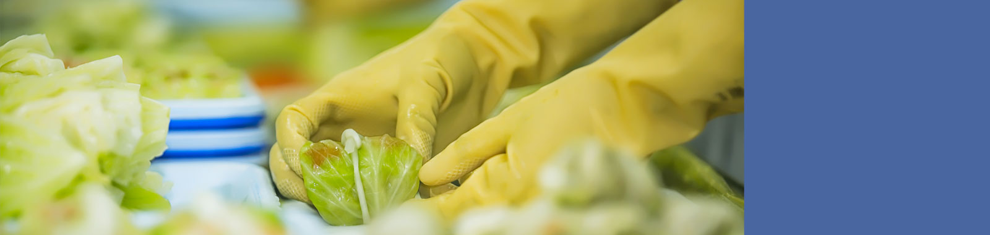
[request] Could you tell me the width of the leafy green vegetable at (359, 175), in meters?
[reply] 0.072 m
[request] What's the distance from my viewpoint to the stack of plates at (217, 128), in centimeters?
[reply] 83.2 cm
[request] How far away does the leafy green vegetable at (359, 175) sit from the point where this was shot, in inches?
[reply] 31.3 in
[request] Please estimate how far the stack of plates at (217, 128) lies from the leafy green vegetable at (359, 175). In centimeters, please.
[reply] 13.0 cm
